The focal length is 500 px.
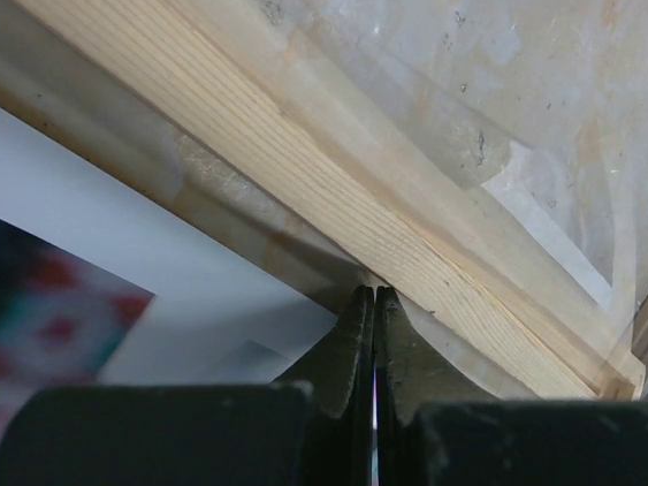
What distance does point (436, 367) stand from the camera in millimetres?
86

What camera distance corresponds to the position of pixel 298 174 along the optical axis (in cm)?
11.1

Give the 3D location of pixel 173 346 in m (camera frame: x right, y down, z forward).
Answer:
(-0.035, 0.024, 0.122)

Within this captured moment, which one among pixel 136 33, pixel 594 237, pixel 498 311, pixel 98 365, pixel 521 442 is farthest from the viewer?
pixel 594 237

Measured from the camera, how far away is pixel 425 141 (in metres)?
0.14

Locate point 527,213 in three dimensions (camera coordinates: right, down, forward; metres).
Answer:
(0.078, -0.011, 0.183)

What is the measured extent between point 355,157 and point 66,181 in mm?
68

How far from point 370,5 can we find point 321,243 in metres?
0.06

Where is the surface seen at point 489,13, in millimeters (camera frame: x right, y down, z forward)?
(49, -68, 141)

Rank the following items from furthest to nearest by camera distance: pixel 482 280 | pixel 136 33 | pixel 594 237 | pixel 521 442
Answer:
1. pixel 594 237
2. pixel 482 280
3. pixel 136 33
4. pixel 521 442

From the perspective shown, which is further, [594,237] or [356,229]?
[594,237]

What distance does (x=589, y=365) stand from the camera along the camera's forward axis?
0.790ft

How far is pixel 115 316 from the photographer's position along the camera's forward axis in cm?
11.3

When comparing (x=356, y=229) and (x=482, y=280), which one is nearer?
(x=356, y=229)

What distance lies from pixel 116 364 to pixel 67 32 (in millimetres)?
69

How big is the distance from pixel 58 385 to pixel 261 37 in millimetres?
88

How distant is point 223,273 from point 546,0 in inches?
5.11

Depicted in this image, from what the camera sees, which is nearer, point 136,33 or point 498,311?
point 136,33

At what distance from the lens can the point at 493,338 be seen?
162 millimetres

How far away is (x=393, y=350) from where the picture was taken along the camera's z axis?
0.312 ft

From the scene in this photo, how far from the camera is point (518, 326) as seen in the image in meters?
0.17

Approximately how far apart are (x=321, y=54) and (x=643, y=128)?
16.6 centimetres

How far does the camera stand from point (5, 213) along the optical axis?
0.10 m
